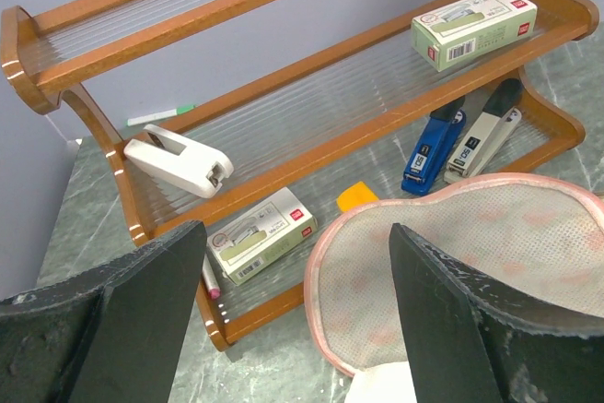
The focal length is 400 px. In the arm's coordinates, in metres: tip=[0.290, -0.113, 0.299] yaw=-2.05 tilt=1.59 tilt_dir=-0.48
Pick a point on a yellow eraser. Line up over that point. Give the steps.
Yellow eraser: at (358, 195)
Going straight down, the gripper lands at: (351, 400)
Error right in the image ≈ 0.021 m
Error up in the image ≈ 0.209 m
Image right, in the arm's axes = (cos(yaw), sin(yaw)) = (cos(-2.05), sin(-2.05)) = (-0.461, -0.887)
Image up, in the arm's axes = (-sin(yaw), cos(yaw)) = (0.887, -0.461)
Move = error right · image right + error up · image up = 0.021 · (-0.461, -0.887) + 0.209 · (0.887, -0.461) = (0.176, -0.115) m
Target = tip + move = (0.290, -0.113) + (0.176, -0.115) = (0.466, -0.228) m
Distance to move = √(0.176² + (-0.115)²) = 0.210 m
Lined up to begin with (within 0.02 m)? 0.210 ≥ 0.02, so no
